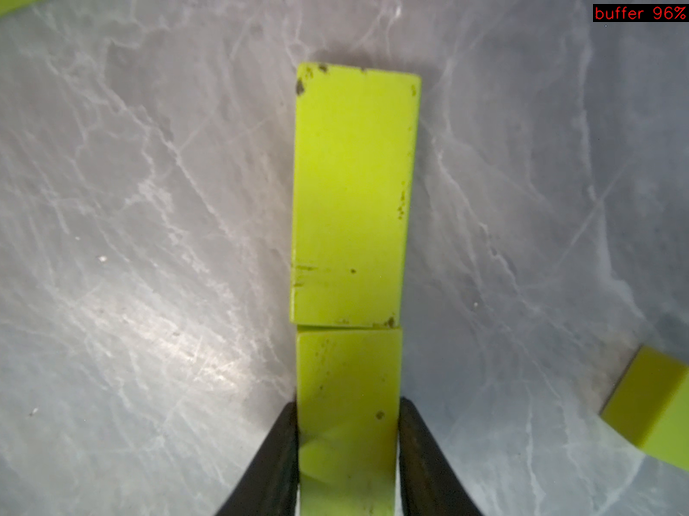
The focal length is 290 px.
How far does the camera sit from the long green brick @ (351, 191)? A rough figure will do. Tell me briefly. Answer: Close to 7 cm.
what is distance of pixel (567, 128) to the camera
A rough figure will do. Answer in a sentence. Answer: Its depth is about 9 cm.
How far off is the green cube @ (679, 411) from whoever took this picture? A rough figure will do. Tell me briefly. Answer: 9 cm or so.
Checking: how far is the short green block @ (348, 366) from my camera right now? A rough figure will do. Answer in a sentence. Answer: It's about 8 cm away.
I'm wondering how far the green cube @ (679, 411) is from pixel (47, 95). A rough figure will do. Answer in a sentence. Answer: It's about 21 cm.
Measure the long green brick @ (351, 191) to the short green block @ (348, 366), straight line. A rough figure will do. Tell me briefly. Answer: Best guess: 4 cm.
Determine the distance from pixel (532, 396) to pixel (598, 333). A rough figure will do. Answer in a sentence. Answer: I get 3 cm.
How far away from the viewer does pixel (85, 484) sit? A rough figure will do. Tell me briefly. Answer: Depth: 10 cm.
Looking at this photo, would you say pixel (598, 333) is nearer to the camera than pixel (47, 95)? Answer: No.
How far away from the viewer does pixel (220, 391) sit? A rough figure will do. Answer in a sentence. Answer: The camera is 10 cm from pixel (220, 391).
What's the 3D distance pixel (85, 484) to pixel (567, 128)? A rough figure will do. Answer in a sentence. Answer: They're about 19 cm apart.
